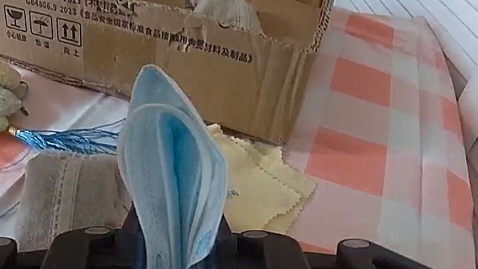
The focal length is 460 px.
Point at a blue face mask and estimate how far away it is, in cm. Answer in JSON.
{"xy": [173, 168], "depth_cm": 10.8}
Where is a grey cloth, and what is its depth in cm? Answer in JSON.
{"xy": [241, 10], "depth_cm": 38.8}
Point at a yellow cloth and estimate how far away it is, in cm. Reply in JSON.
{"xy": [269, 193], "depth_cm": 27.1}
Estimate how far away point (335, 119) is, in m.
0.341
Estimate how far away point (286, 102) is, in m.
0.281
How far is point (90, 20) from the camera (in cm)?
30.2
